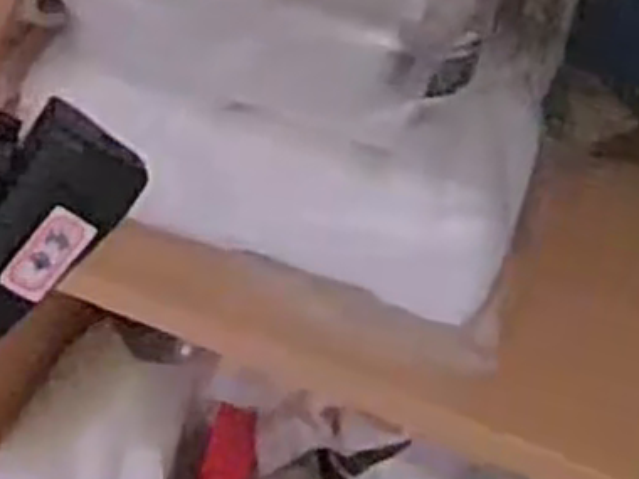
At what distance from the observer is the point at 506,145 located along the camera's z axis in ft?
1.632

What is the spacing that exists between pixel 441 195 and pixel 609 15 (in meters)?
0.108

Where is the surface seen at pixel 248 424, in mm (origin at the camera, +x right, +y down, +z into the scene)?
(-41, 106, 689)

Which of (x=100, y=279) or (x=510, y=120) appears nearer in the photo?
(x=100, y=279)

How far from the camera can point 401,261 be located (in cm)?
49.5

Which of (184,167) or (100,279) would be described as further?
(184,167)

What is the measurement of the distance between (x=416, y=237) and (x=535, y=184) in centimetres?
7.3

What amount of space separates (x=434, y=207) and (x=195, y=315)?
4.13 inches

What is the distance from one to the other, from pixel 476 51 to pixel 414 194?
0.061 meters

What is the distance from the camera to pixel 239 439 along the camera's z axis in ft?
2.260

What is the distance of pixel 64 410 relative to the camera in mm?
652

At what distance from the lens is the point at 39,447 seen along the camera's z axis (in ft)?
2.137

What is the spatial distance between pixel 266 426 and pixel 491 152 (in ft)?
0.889

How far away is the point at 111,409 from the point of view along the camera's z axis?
0.664 m

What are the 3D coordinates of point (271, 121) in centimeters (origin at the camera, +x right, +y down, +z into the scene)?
(-1.9, -4.7, 49.2)

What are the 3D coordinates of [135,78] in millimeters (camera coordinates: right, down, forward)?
(-73, -64, 480)

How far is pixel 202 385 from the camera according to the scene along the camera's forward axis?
675 mm

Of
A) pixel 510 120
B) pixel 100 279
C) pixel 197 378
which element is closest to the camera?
pixel 100 279

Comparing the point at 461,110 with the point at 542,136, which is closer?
the point at 461,110

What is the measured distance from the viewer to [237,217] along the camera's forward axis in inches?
19.99

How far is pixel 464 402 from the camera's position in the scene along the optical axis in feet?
1.807

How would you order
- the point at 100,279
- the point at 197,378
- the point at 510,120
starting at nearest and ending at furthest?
the point at 100,279, the point at 510,120, the point at 197,378

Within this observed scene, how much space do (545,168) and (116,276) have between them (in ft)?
0.652
